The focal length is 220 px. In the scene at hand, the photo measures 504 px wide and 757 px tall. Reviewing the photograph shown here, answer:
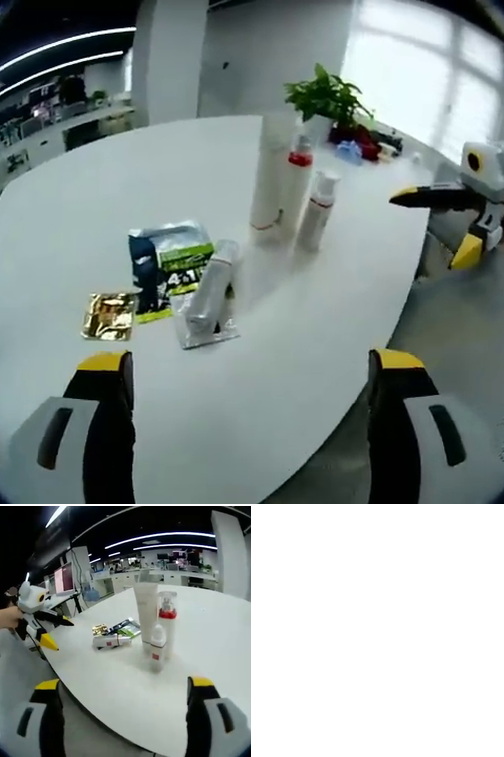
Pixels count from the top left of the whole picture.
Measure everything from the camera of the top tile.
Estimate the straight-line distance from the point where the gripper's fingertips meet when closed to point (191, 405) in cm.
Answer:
10.2

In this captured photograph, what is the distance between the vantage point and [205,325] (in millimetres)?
196

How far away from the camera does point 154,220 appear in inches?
13.44

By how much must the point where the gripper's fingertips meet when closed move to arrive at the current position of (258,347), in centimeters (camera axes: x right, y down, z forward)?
(1.5, 4.2, 9.0)

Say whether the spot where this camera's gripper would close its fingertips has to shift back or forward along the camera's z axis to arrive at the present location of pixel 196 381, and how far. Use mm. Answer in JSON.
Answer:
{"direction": "forward", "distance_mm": 55}

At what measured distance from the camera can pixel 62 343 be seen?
166 mm

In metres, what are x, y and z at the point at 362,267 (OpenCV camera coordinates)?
(0.175, 0.023, 0.321)

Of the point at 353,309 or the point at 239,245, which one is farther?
the point at 239,245

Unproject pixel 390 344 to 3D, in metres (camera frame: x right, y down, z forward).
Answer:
(0.178, 0.115, 0.224)

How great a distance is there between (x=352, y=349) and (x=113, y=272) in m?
0.311

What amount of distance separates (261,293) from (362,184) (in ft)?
1.722

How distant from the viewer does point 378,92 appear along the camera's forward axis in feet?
4.809

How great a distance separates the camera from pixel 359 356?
212 millimetres

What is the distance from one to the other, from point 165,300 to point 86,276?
0.419 ft

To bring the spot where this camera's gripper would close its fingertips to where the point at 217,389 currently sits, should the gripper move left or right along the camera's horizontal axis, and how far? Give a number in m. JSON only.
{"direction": "left", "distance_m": 0.024}

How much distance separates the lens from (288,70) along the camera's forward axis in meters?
1.893

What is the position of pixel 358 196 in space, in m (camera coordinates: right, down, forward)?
(0.274, -0.142, 0.514)

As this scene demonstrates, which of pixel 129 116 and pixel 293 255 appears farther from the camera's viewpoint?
pixel 129 116

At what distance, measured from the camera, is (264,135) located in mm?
213

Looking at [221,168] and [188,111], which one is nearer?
[221,168]

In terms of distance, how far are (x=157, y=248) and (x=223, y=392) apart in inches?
8.07

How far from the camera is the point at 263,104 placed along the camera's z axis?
2.348m

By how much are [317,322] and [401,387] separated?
184mm

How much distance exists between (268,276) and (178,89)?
2.888 meters

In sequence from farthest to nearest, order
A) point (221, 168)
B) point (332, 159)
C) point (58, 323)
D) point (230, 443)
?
point (332, 159)
point (221, 168)
point (58, 323)
point (230, 443)

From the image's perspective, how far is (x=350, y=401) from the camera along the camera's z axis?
0.566 ft

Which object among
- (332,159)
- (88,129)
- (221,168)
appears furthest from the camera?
(88,129)
